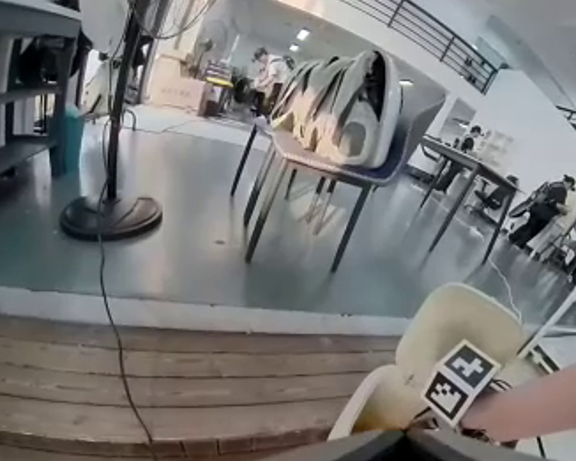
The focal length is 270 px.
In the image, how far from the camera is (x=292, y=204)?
67.99 inches

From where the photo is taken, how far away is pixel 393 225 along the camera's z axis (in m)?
1.981

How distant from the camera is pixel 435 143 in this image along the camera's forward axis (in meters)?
1.999

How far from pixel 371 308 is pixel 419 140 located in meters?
0.651

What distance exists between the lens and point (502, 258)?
7.493ft

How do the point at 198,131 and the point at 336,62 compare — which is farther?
the point at 198,131

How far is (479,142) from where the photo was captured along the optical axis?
15.202 feet

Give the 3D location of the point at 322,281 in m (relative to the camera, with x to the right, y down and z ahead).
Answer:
(0.128, 0.198, 1.046)

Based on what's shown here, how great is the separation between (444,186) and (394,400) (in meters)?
4.874

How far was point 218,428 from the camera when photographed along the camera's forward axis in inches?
22.24

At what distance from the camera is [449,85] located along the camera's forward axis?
16.719ft

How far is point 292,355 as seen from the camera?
806mm

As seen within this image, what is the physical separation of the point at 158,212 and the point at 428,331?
1.153m

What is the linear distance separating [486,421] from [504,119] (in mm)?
6275

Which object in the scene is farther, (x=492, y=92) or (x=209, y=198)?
(x=492, y=92)

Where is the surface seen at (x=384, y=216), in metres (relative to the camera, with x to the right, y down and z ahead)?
(0.765, -0.138, 2.128)

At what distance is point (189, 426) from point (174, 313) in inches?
13.20

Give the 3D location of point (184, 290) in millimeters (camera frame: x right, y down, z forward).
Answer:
(-325, 171, 857)

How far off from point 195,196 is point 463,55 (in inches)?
254.50

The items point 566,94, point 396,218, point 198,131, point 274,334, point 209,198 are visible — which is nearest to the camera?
point 274,334

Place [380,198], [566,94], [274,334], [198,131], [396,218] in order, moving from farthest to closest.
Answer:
[566,94] > [198,131] > [380,198] > [396,218] > [274,334]

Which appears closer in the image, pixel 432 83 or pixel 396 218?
pixel 396 218

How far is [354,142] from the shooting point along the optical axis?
0.880m
